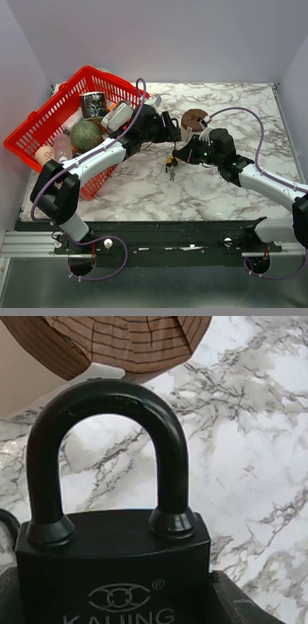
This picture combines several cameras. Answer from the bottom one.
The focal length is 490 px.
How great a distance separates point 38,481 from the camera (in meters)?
0.125

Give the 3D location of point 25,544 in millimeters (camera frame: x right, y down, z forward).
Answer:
(-34, 20, 130)

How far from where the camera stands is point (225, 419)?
0.439 metres

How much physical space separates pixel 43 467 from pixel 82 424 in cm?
22.5

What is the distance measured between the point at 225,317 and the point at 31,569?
37.8 centimetres

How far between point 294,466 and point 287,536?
0.072m

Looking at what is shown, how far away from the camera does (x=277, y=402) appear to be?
1.604ft

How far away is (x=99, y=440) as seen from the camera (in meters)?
0.352

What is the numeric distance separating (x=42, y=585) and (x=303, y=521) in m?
0.408

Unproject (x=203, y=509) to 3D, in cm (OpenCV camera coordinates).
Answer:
(4.0, 3.4, 40.7)

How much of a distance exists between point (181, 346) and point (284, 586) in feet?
0.946

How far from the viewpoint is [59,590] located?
127 millimetres

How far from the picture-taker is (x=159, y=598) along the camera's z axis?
0.130 meters

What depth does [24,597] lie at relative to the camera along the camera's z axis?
131 millimetres

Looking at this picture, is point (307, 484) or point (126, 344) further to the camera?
point (307, 484)

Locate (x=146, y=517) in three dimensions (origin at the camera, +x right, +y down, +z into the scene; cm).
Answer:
(-0.2, 1.4, 14.2)

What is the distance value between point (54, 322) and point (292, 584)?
35.5 cm

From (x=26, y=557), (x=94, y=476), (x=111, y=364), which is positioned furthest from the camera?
(x=94, y=476)

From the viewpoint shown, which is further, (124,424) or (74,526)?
(124,424)

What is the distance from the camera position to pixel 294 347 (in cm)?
51.8

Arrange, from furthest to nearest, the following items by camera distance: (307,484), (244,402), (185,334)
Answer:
(307,484)
(244,402)
(185,334)

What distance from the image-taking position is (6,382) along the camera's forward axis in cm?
26.3
